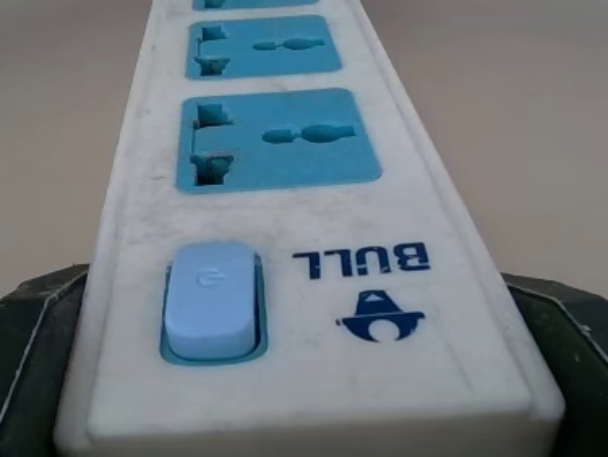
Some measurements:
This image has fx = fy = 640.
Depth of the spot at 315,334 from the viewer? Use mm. Around 73 mm.
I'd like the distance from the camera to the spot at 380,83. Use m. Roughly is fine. Around 0.13 m.
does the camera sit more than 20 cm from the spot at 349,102 Nope.
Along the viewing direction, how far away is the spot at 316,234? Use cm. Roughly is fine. Around 9 cm.
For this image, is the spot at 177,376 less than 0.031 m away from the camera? Nope.
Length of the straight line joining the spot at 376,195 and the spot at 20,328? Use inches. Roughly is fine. Around 2 in.
